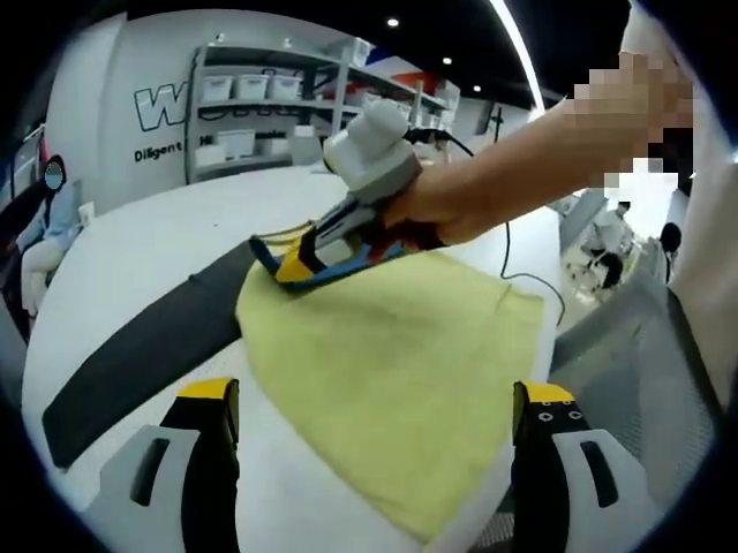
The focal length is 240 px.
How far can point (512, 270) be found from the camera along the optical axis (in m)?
0.418

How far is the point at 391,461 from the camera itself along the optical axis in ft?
0.446

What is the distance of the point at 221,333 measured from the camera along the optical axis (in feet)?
0.678

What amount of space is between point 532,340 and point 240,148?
8.271 ft

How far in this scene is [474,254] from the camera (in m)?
0.451

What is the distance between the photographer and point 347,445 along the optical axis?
14.4cm

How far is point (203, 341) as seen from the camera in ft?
0.633

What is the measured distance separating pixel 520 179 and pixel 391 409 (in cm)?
21.1

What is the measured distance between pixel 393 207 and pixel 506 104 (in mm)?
6274

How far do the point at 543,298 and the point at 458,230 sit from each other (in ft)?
0.876

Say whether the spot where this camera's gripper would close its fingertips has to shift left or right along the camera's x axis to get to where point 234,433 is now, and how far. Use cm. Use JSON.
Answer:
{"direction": "left", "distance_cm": 5.5}

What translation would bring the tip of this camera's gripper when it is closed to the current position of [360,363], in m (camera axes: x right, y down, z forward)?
(-0.009, 0.028, 0.086)

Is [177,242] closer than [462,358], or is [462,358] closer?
[462,358]

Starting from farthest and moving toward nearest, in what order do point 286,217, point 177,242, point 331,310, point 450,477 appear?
point 286,217, point 177,242, point 331,310, point 450,477

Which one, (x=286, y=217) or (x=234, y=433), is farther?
(x=286, y=217)

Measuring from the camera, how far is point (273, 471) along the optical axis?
115 mm

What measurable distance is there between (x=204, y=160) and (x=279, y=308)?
2.030m

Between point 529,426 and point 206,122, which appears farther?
point 206,122

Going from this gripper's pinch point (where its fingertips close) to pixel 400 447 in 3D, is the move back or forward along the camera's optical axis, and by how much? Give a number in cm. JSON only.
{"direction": "forward", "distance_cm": 2.2}

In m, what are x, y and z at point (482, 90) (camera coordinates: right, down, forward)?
(2.547, -4.342, 4.082)

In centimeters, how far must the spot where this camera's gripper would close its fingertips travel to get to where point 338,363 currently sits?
9.2

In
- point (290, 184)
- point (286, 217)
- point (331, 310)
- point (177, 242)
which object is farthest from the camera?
point (290, 184)

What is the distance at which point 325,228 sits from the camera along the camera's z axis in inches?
9.89

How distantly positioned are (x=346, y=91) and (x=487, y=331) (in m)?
3.606

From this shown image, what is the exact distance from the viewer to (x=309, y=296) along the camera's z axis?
278 millimetres

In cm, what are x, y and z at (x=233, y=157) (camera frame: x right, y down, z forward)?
(-131.9, -111.6, 183.4)

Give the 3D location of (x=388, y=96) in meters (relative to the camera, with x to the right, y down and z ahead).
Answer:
(0.229, -2.886, 3.162)
